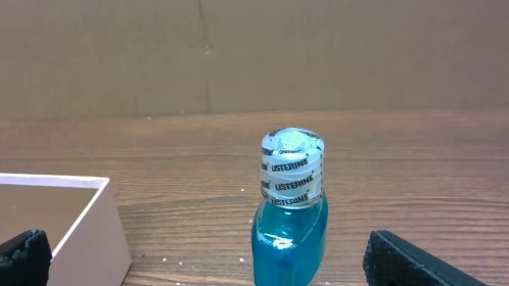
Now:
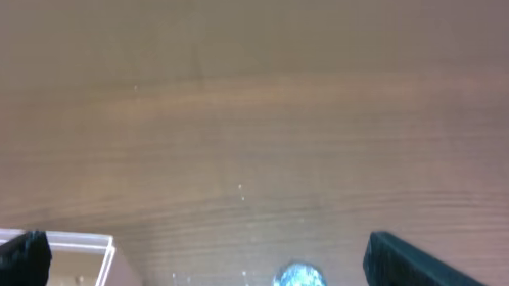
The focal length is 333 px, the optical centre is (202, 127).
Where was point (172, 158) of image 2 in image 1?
[176, 167]
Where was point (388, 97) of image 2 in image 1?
[392, 128]
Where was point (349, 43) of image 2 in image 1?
[350, 79]
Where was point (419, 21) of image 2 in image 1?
[415, 61]
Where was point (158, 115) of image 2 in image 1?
[167, 136]
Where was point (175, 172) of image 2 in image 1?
[177, 177]
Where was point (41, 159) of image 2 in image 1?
[47, 164]
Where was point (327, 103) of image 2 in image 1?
[332, 131]
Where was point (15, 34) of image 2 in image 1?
[49, 56]
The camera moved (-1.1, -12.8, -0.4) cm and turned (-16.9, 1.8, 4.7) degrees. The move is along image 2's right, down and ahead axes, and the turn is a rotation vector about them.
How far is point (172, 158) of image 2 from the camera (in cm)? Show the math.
In image 1: (176, 167)
Lens distortion: small
Corrected for the turn = (176, 167) rotated by (16.9, -1.8, -4.7) degrees = (164, 71)
Shift in y = 71 - 158 = -87 px
Pixels from centre = 71 - 127 = -56 px
Depth = (focal length × move down - pixels from centre × move ahead) / shift = (333 × (-12.8) - (-56) × (-0.4)) / (-87) = (-4262.4 - 22.4) / (-87) = -4284.8 / (-87) = 49.3 cm
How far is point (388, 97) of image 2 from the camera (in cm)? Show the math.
In image 1: (392, 128)
Lens distortion: small
Corrected for the turn = (392, 128) rotated by (16.9, -1.8, -4.7) degrees = (383, 12)
Shift in y = 12 - 97 = -85 px
Pixels from centre = 12 - 127 = -115 px
Depth = (focal length × move down - pixels from centre × move ahead) / shift = (333 × (-12.8) - (-115) × (-0.4)) / (-85) = (-4262.4 - 46) / (-85) = -4308.4 / (-85) = 50.7 cm
